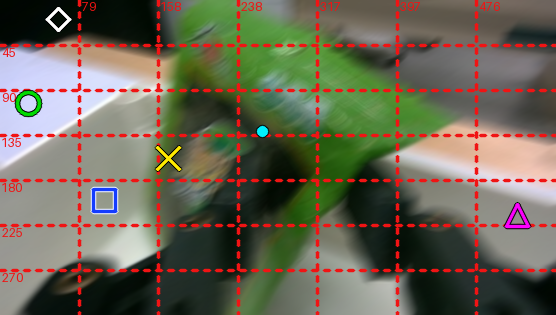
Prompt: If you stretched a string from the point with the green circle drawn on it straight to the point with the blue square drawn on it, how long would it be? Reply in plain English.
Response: Just about 23.2 cm.

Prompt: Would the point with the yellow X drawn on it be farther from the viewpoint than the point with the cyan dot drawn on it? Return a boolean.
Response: True

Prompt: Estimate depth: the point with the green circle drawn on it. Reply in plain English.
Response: It's 30.8 cm away.

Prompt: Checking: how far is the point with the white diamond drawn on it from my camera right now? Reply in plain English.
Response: Roughly 110.4 cm.

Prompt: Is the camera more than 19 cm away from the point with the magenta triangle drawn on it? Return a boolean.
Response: False

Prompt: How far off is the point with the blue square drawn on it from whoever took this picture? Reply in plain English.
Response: It's roughly 17.1 cm from the lens.

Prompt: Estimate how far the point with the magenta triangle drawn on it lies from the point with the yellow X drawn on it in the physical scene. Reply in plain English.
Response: ~16.3 cm

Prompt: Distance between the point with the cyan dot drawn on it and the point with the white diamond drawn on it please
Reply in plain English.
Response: My estimate is 142.2 cm.

